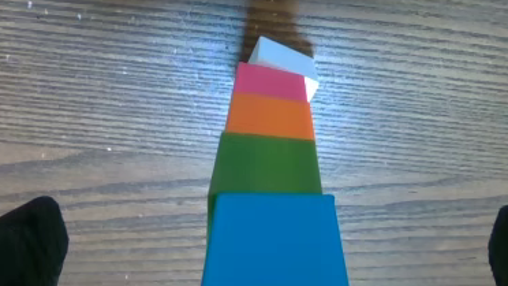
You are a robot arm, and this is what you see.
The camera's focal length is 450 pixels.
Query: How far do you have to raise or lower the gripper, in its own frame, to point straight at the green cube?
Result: up by 4 millimetres
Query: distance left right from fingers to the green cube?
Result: left by 3 millimetres
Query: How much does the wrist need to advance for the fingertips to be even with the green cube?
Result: about 17 millimetres
